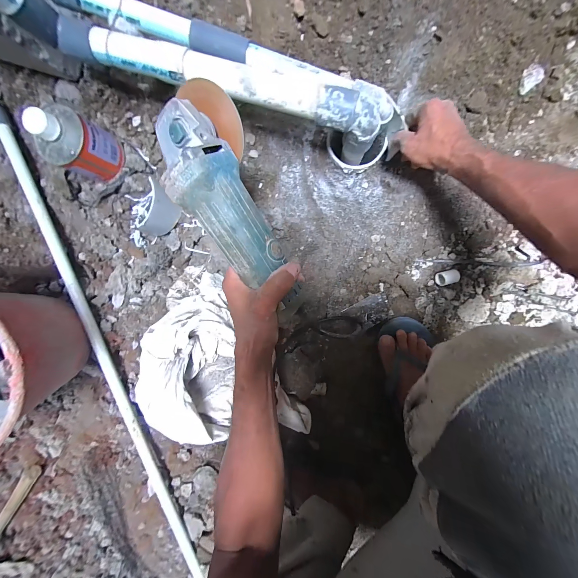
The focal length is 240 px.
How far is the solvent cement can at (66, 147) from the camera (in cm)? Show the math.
Edge pixels: (22, 110), (121, 172)
True span ≈ 21.1 cm
Span in the image = √((121 - 22)² + (172 - 110)²) = 117 px
Distance from the camera = focal length · true span / span in the image = 240 · 21.1 / 117 = 43.3 cm
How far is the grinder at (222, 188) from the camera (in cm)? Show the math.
Edge pixels: (188, 80), (254, 288)
True span ≈ 23.3 cm
Span in the image = √((254 - 188)² + (288 - 80)²) = 218 px
Distance from the camera = focal length · true span / span in the image = 240 · 23.3 / 218 = 25.7 cm
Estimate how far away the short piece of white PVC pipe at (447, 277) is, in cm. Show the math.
Edge pixels: (434, 281), (460, 274)
True span ≈ 5.2 cm
Span in the image = √((460 - 434)² + (281 - 274)²) = 27 px
Distance from the camera = focal length · true span / span in the image = 240 · 5.2 / 27 = 46.2 cm
